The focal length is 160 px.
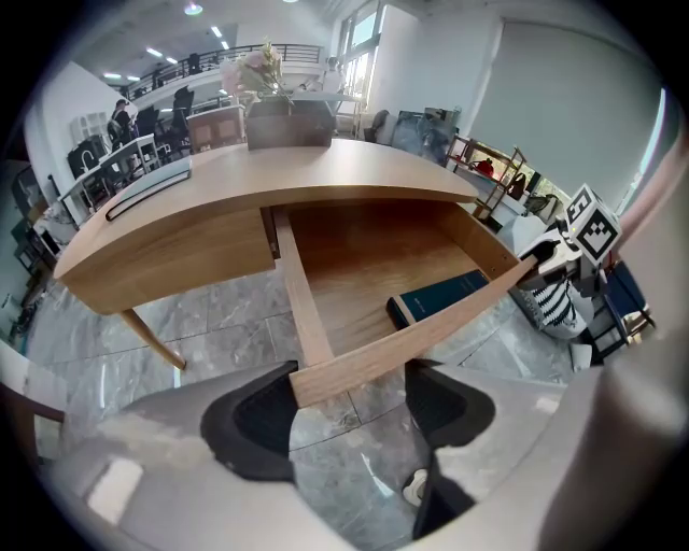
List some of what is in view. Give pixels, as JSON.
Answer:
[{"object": "wooden planter box", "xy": [289, 118]}, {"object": "book", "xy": [441, 296]}]

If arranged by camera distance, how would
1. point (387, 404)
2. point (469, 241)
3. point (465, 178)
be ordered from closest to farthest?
point (469, 241) → point (387, 404) → point (465, 178)

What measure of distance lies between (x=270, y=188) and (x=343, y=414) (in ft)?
1.636

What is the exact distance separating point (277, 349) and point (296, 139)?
0.553 metres

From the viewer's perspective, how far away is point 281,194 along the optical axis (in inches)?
5.11

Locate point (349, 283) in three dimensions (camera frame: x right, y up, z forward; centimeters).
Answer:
(-0.1, -0.4, 19.4)

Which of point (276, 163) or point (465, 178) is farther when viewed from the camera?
point (465, 178)

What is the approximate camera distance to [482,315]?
61.7 centimetres

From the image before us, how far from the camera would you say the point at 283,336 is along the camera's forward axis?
18.44 inches

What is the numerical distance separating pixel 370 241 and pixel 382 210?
164mm

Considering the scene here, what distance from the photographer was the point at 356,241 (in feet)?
0.594

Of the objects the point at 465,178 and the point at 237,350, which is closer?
the point at 237,350

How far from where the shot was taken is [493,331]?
22.26 inches

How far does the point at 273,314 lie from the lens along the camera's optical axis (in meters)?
0.508

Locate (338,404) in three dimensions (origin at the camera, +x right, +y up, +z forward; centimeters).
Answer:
(-3.1, -33.3, 37.3)

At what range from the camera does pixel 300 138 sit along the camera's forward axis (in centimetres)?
28.5

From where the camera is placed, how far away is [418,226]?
301 mm

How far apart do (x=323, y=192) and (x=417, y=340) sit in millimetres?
148
